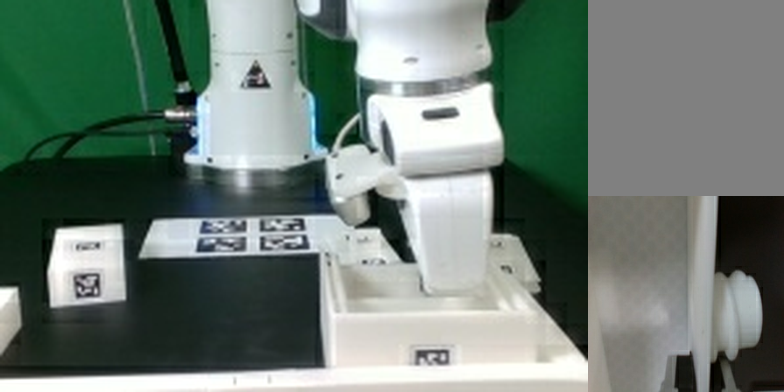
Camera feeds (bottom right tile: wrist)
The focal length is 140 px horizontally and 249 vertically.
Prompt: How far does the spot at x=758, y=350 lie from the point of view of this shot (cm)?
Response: Around 12 centimeters.

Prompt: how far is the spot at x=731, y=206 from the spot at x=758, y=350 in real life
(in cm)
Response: My estimate is 7 centimeters.

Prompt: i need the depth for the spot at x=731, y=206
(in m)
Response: That's 0.09 meters.

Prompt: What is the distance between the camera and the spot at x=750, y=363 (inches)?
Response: Looks like 5 inches.

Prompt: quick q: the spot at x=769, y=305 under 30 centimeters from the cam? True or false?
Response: true

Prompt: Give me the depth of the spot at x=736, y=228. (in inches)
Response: 4 inches.

